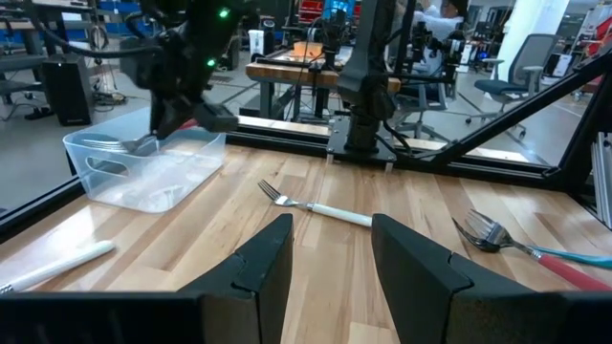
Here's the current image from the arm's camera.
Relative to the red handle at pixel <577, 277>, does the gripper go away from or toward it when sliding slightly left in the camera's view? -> away from
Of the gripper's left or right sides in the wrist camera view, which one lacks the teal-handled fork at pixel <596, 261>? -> left
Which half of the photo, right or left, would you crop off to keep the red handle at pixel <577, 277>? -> left
